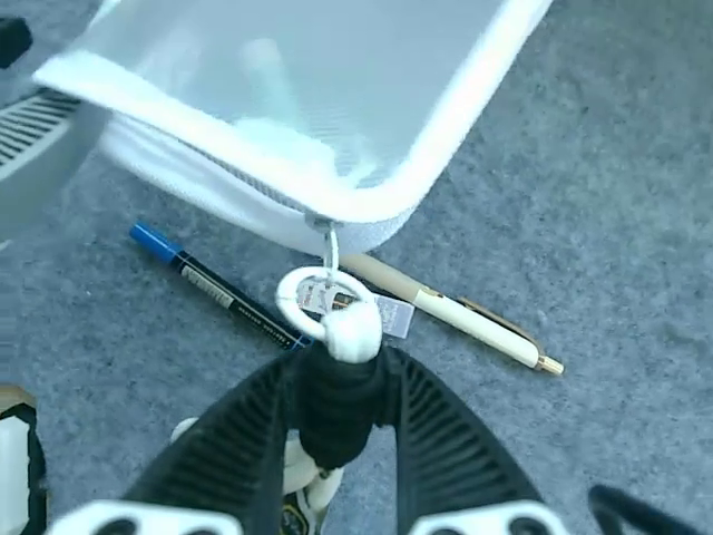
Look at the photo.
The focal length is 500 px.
Distance of the beige pen at (446, 313) relative to the point at (455, 193) (centimeters)? Format: JSON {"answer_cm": 5.9}
Measure the point at (632, 437) to the point at (690, 349), straight line. I need it in centimeters. Format: JSON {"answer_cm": 5.0}
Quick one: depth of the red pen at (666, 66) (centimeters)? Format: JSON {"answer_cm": null}
